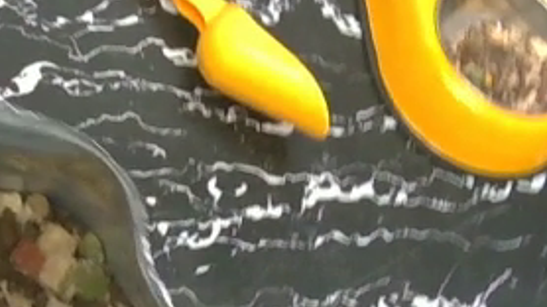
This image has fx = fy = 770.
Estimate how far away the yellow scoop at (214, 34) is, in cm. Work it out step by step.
Real span ≈ 4.5 cm
Edge pixels: (197, 54), (239, 7)
Span in pixels = sqrt((239 - 197)^2 + (54 - 7)^2) = 63 px
Distance = focal length * real span / span in pixels = 770 * 4.5 / 63 = 55.0 cm
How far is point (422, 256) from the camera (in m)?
0.59
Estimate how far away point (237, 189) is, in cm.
56.1
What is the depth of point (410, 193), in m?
0.60
